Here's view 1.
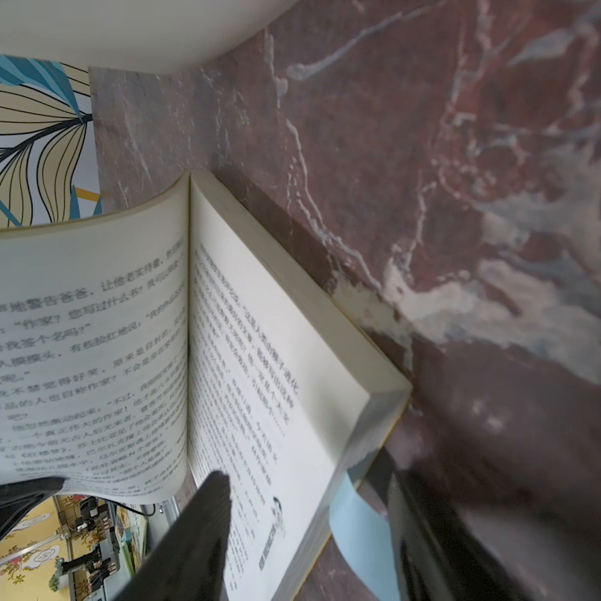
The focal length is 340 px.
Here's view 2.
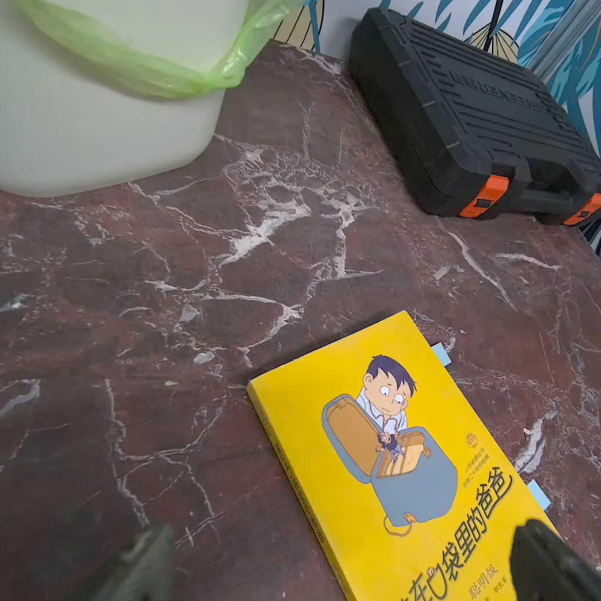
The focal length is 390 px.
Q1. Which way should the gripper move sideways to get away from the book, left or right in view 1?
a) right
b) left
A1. a

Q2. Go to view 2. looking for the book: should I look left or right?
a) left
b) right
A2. b

